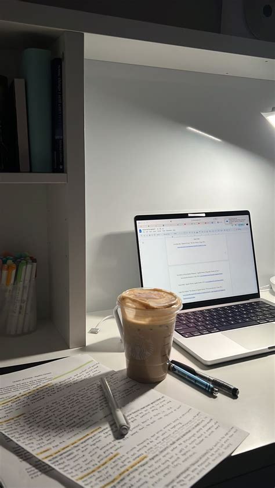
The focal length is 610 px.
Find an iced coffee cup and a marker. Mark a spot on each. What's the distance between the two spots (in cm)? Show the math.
Iced coffee cup: at (147, 331), depth ≈ 99.5 cm
Marker: at (16, 298), depth ≈ 117.8 cm
Offset across the image ≈ 25.2 cm
Depth offset = 117.8 - 99.5 = 18.3 cm
Distance = √(offset across the image² + depth offset²) = √(25.2² + 18.3²) = 31.1 cm
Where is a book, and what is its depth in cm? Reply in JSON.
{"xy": [39, 107], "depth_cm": 108.9}
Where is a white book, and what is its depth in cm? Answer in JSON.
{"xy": [21, 123], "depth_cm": 108.8}
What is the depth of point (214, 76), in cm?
141.8
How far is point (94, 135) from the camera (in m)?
1.30
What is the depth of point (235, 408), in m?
0.96
